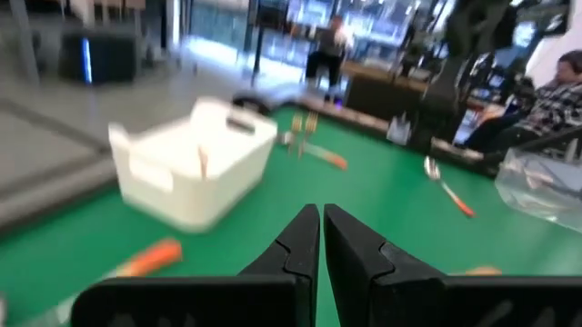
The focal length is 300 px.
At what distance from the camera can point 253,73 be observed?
4.867 metres

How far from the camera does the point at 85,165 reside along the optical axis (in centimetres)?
180.7

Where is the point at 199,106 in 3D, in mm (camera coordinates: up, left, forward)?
(94, 149, 464)

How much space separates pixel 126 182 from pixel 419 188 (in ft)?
1.606

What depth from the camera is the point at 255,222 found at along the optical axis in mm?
378

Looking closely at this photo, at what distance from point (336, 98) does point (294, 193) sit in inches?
96.89

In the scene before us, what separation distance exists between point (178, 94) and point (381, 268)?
3577 mm

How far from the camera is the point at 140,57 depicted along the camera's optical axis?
11.004ft

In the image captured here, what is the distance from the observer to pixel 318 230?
8.4cm

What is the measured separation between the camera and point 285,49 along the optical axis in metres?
4.581

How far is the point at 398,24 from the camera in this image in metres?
4.121

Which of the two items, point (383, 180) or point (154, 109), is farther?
point (154, 109)

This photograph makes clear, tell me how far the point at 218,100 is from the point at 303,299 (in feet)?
11.679

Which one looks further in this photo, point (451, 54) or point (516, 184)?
point (516, 184)

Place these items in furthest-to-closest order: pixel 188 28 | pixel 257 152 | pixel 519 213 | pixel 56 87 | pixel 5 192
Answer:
pixel 188 28 → pixel 56 87 → pixel 5 192 → pixel 519 213 → pixel 257 152

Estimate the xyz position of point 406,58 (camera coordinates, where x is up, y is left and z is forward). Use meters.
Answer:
(0.685, -0.716, 1.858)

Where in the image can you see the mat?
(321, 227)
